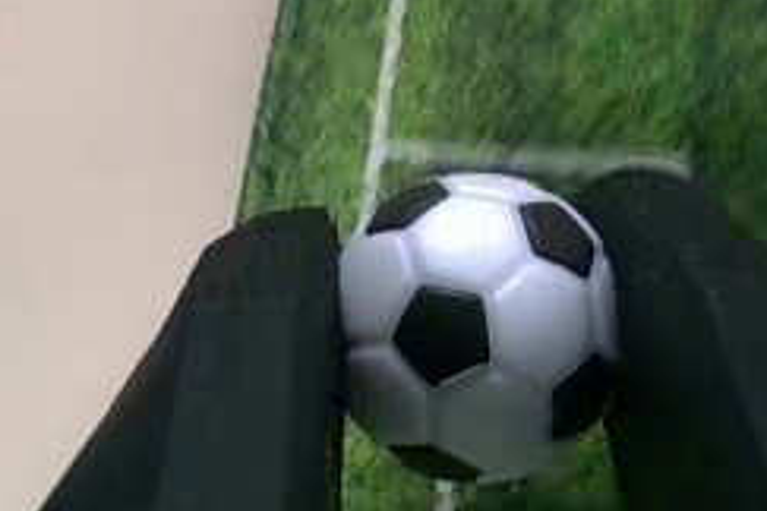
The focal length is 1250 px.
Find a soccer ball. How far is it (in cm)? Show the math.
Pixel: (478, 282)
Edge pixels: (478, 175), (478, 477)
Size in pixels = 477 - 175 = 302 px
True size: about 2.1 cm
Depth = focal length * true size / size in pixels = 1250 * 2.1 / 302 = 8.7 cm
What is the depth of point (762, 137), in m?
0.125
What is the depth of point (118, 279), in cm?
12.6
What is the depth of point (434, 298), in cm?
8.4
